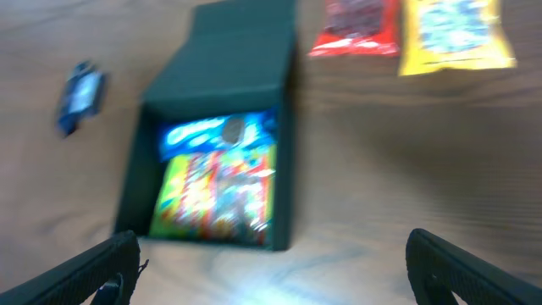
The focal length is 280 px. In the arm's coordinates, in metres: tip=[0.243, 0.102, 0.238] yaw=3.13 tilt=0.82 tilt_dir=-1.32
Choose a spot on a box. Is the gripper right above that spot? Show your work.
Box: at (223, 77)
Spot straight below the gripper: (327, 252)
Error right in the image ≈ -0.113 m
Error up in the image ≈ 0.215 m
Image right, in the arm's axes = (cos(yaw), sin(yaw)) = (cos(3.13), sin(3.13)) = (-1.000, 0.012)
Image up, in the arm's axes = (-sin(yaw), cos(yaw)) = (-0.012, -1.000)
Move = error right × image right + error up × image up = -0.113 × (-1.000, 0.012) + 0.215 × (-0.012, -1.000) = (0.110, -0.216) m
Target = tip + move = (0.243, 0.102) + (0.110, -0.216) = (0.353, -0.114) m
Distance to move = √(0.110² + (-0.216)²) = 0.242 m
Lined up (within 0.02 m)? 0.242 ≥ 0.02, so no
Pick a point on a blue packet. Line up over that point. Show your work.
Blue packet: at (243, 130)
Spot straight below the gripper: (327, 252)
Error right in the image ≈ -0.089 m
Error up in the image ≈ 0.142 m
Image right, in the arm's axes = (cos(yaw), sin(yaw)) = (cos(3.13), sin(3.13)) = (-1.000, 0.012)
Image up, in the arm's axes = (-sin(yaw), cos(yaw)) = (-0.012, -1.000)
Move = error right × image right + error up × image up = -0.089 × (-1.000, 0.012) + 0.142 × (-0.012, -1.000) = (0.087, -0.143) m
Target = tip + move = (0.243, 0.102) + (0.087, -0.143) = (0.330, -0.041) m
Distance to move = √(0.087² + (-0.143)²) = 0.167 m
Lined up before the move (within 0.02 m)? 0.167 ≥ 0.02, so no
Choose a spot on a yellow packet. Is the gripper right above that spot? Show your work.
Yellow packet: at (454, 35)
Spot straight below the gripper: (327, 252)
Error right in the image ≈ 0.175 m
Error up in the image ≈ 0.252 m
Image right, in the arm's axes = (cos(yaw), sin(yaw)) = (cos(3.13), sin(3.13)) = (-1.000, 0.012)
Image up, in the arm's axes = (-sin(yaw), cos(yaw)) = (-0.012, -1.000)
Move = error right × image right + error up × image up = 0.175 × (-1.000, 0.012) + 0.252 × (-0.012, -1.000) = (-0.178, -0.250) m
Target = tip + move = (0.243, 0.102) + (-0.178, -0.250) = (0.065, -0.148) m
Distance to move = √((-0.178)² + (-0.250)²) = 0.307 m
Lined up (within 0.02 m)? 0.307 ≥ 0.02, so no
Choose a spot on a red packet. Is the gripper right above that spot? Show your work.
Red packet: at (360, 30)
Spot straight below the gripper: (327, 252)
Error right in the image ≈ 0.067 m
Error up in the image ≈ 0.285 m
Image right, in the arm's axes = (cos(yaw), sin(yaw)) = (cos(3.13), sin(3.13)) = (-1.000, 0.012)
Image up, in the arm's axes = (-sin(yaw), cos(yaw)) = (-0.012, -1.000)
Move = error right × image right + error up × image up = 0.067 × (-1.000, 0.012) + 0.285 × (-0.012, -1.000) = (-0.070, -0.284) m
Target = tip + move = (0.243, 0.102) + (-0.070, -0.284) = (0.173, -0.182) m
Distance to move = √((-0.070)² + (-0.284)²) = 0.292 m
Lined up (within 0.02 m)? 0.292 ≥ 0.02, so no
